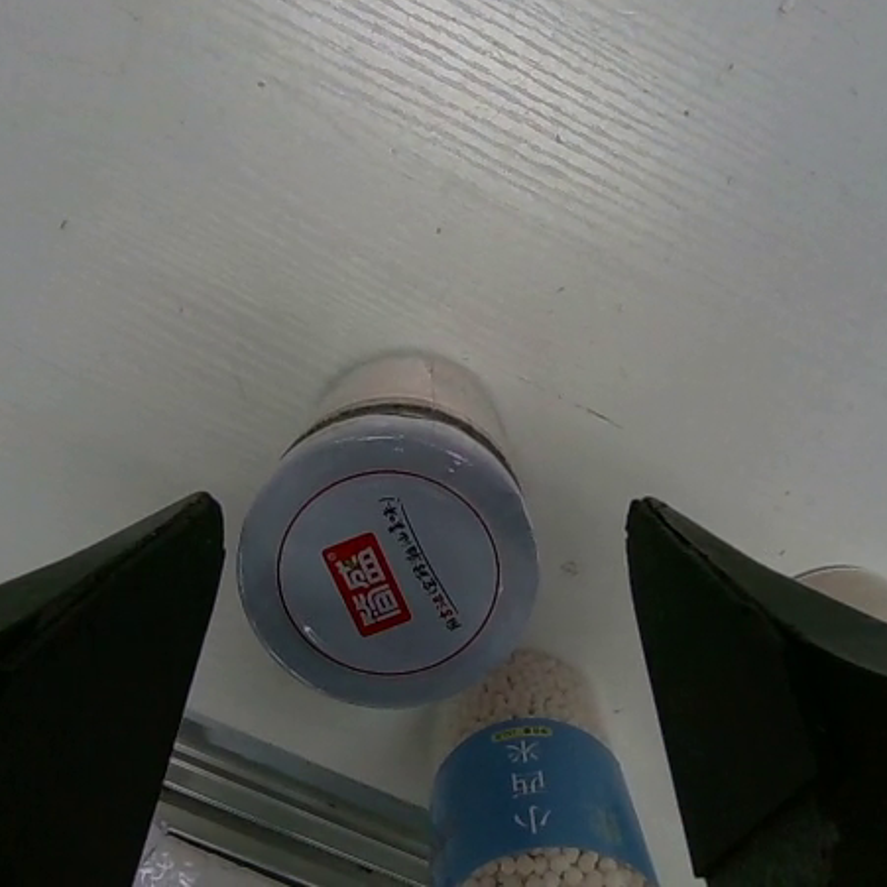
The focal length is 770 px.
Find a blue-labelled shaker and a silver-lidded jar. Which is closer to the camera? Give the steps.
Blue-labelled shaker: at (524, 789), depth ≈ 19.5 cm
Silver-lidded jar: at (388, 573), depth ≈ 15.3 cm
Compare the depths: 15.3 < 19.5
Answer: silver-lidded jar
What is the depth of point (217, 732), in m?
0.270
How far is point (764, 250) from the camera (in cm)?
23.3
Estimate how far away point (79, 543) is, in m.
0.250
